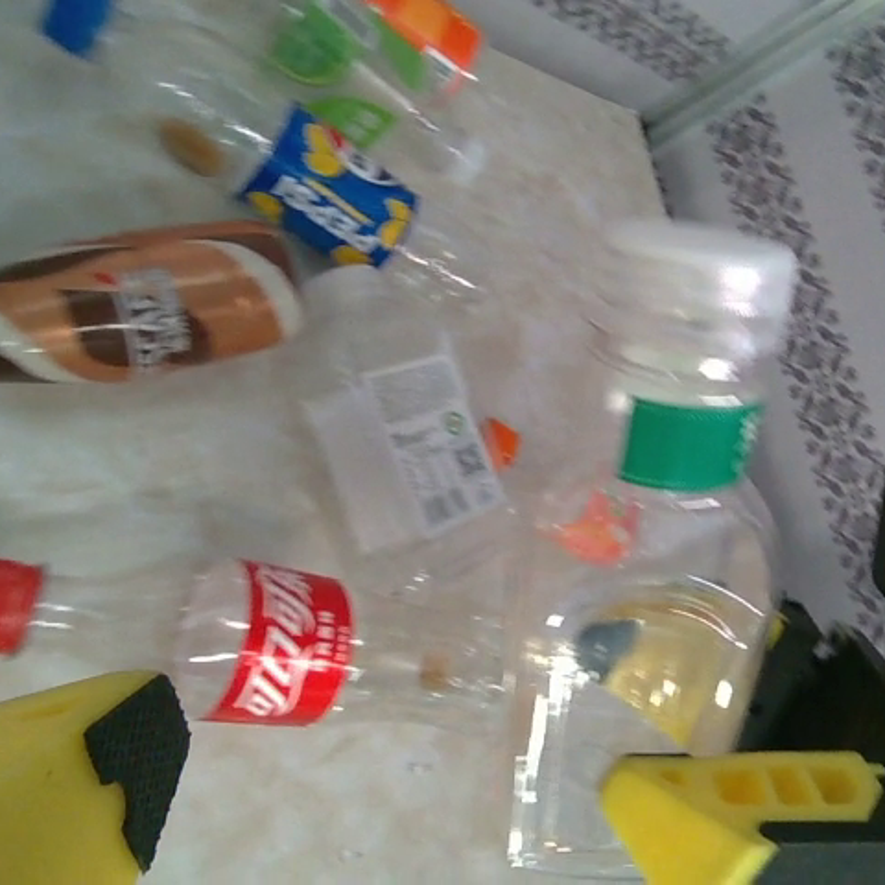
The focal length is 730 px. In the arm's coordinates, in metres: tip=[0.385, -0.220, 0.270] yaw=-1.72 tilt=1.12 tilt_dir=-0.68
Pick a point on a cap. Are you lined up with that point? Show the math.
Cap: at (74, 37)
Where the gripper would land if it went straight down: (11, 751)
Offset right in the image ≈ -0.060 m (as if seen from straight overhead; perspective puts the point's pixel right of the landing spot)
Offset up in the image ≈ 0.273 m
Image right, in the arm's axes = (cos(yaw), sin(yaw)) = (cos(-1.72), sin(-1.72)) = (-0.149, -0.989)
Image up, in the arm's axes = (-sin(yaw), cos(yaw)) = (0.989, -0.149)
Move = offset right · image right + offset up · image up = -0.060 · (-0.149, -0.989) + 0.273 · (0.989, -0.149) = (0.279, 0.019) m
Goal = tip + move = (0.385, -0.220) + (0.279, 0.019) = (0.664, -0.201) m
Length of the move = √(0.279² + 0.019²) = 0.280 m
Lined up (within 0.02 m)? 0.280 ≥ 0.02, so no
